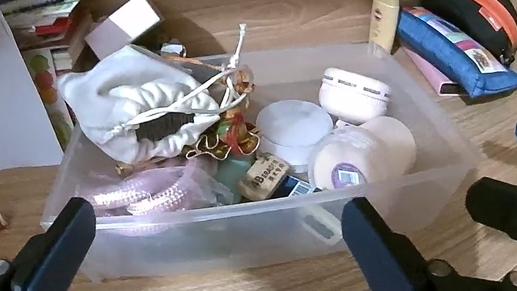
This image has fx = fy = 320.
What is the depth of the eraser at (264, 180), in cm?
23.8
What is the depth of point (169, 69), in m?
0.203
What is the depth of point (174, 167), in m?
0.185
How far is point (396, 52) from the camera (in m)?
0.406
